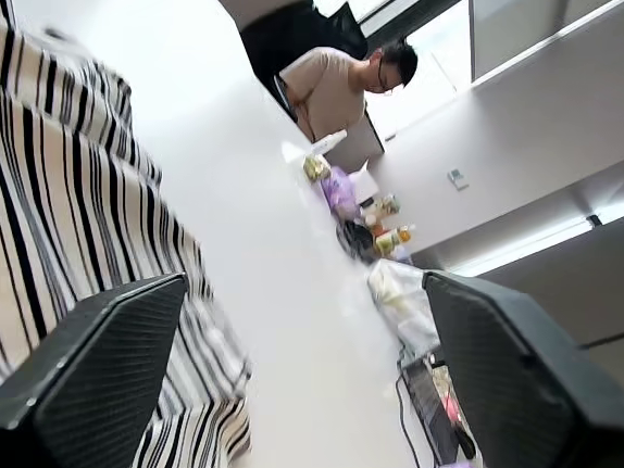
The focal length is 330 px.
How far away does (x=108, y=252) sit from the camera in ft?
0.662

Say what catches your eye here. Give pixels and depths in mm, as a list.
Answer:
- shirt [40, 231]: 172 mm

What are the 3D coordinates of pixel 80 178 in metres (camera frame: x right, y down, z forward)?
(-0.145, -0.034, 0.209)

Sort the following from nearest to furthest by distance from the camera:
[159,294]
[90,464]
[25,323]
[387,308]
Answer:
1. [90,464]
2. [159,294]
3. [25,323]
4. [387,308]

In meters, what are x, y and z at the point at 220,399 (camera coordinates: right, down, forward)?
(-0.064, 0.115, 0.221)

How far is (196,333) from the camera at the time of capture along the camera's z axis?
0.234 metres

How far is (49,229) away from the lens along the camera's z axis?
0.581ft

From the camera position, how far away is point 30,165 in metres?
0.186

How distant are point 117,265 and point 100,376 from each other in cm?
16.3

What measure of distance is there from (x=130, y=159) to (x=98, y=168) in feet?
0.129

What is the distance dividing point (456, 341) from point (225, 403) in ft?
0.639

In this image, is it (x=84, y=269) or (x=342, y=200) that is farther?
(x=342, y=200)

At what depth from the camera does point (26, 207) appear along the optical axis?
0.565 feet

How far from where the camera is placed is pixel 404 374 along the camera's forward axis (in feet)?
2.374

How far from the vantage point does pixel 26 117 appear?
0.640 ft

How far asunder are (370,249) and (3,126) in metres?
0.880

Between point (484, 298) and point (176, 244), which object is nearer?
point (484, 298)

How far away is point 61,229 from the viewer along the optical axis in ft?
0.600
